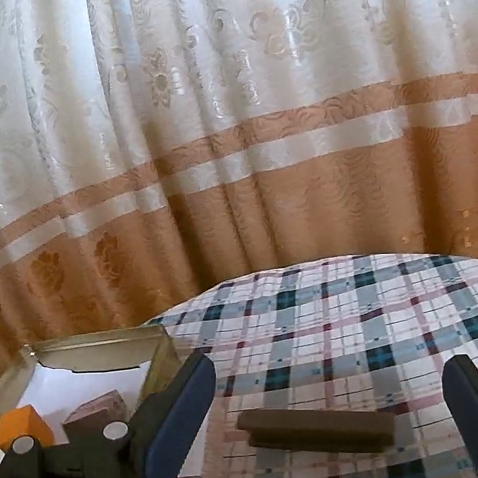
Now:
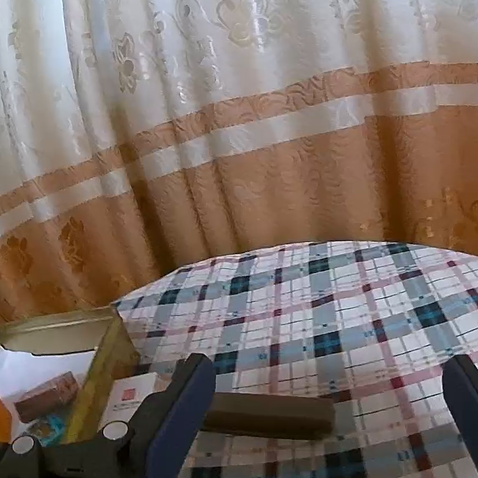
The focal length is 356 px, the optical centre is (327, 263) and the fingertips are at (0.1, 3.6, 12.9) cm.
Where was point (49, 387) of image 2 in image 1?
[99, 407]
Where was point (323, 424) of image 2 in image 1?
[383, 436]
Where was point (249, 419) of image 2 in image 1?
[306, 433]
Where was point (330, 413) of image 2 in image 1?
[390, 426]
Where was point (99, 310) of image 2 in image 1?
[145, 328]
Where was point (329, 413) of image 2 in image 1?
[388, 425]
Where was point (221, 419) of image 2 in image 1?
[278, 435]
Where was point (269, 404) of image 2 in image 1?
[325, 419]
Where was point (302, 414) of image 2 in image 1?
[360, 428]
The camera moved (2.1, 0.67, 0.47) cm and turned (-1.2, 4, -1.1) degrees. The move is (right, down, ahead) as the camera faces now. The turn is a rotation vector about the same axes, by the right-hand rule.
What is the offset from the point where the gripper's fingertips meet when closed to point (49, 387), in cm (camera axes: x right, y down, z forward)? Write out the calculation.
Same point in image 1: (99, 407)
Lens distortion: too large to triangulate
Depth: about 17.8 cm
Right of the camera: about -19.1 cm
Down from the camera: about 8.5 cm
From the fingertips = (right, down, depth) - fingertips = (-19.1, 8.5, 17.8) - (0.1, 3.6, 12.9) = (-19.2, 4.9, 4.9) cm
Between the fingers? no
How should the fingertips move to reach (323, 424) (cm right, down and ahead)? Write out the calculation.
Same point in image 1: (383, 436)
Lens distortion: too large to triangulate
Depth: about 18.1 cm
Right of the camera: about -0.2 cm
Down from the camera: about 8.8 cm
From the fingertips = (right, down, depth) - fingertips = (-0.2, 8.8, 18.1) - (0.1, 3.6, 12.9) = (-0.3, 5.2, 5.2) cm
Between the fingers? no
